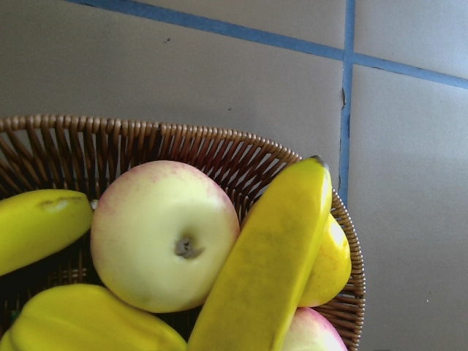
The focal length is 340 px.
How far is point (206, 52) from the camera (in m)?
0.25
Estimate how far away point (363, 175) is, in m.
0.31
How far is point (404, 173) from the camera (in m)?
0.33
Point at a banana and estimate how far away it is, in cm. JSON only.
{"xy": [41, 221], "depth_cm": 16.9}
